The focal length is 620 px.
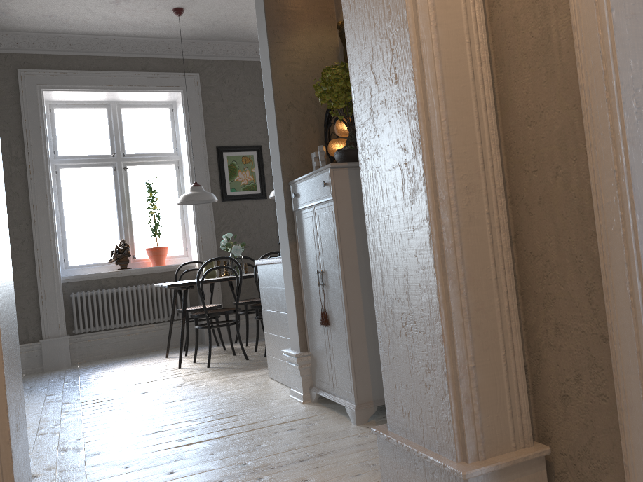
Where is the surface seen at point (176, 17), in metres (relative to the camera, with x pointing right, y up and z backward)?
(-1.41, 2.19, -6.15)

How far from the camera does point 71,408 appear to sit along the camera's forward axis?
14.0 ft

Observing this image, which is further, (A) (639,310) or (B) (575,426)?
(B) (575,426)

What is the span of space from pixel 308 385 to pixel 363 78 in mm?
2282

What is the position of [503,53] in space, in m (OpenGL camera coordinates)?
(0.47, 0.49, -1.58)

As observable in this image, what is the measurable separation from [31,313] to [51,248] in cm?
66

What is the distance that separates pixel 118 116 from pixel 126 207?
3.31ft

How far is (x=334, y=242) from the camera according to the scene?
10.3 feet

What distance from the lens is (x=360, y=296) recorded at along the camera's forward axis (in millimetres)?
3100

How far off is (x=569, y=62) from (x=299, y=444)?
2.09m

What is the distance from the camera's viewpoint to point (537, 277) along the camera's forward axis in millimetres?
1538

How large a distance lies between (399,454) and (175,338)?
548 cm

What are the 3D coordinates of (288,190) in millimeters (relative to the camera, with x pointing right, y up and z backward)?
(-193, 300, -3680)

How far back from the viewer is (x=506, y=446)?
5.00 ft

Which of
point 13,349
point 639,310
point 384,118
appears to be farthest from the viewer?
point 384,118

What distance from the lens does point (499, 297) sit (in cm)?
154

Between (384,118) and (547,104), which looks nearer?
(547,104)

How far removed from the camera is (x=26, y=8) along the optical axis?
5.67 metres

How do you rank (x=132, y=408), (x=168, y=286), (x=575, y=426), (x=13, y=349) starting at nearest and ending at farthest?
(x=13, y=349), (x=575, y=426), (x=132, y=408), (x=168, y=286)

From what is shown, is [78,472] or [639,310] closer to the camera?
[639,310]

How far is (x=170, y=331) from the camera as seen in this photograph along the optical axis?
615cm

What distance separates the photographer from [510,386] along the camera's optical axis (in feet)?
5.05

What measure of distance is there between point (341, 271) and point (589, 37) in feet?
6.42
